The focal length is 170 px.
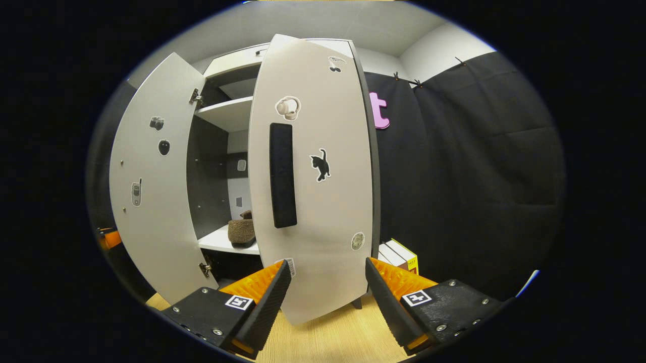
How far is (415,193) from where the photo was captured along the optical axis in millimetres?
856

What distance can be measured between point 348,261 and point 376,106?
94.5 cm

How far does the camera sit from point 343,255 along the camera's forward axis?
1.046 ft

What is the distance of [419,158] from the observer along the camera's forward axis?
861mm

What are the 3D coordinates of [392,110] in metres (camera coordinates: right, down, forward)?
(0.438, -0.542, 0.855)

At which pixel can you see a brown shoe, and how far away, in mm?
[241,232], 361 mm

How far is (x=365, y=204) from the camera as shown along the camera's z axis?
35.1 centimetres

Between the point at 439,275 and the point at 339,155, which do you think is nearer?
the point at 339,155

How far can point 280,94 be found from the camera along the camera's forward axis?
0.754ft

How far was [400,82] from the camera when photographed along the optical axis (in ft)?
2.841

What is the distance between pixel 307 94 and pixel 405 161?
0.789 meters

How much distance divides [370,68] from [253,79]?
3.007ft

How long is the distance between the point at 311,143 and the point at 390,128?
2.567 ft

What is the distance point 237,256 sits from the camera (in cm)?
59.2

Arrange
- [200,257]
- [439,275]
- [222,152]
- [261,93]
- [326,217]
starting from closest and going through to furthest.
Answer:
[261,93], [326,217], [200,257], [222,152], [439,275]

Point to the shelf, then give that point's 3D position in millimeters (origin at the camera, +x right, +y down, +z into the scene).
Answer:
(222,243), at (-299, 193, 378)

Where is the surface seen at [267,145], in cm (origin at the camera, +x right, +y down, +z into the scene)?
(-8.4, -6.7, 22.2)

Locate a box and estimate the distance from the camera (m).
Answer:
[399,255], 0.408 m

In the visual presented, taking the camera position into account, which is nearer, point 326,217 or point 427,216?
point 326,217

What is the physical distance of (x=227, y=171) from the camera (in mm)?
617
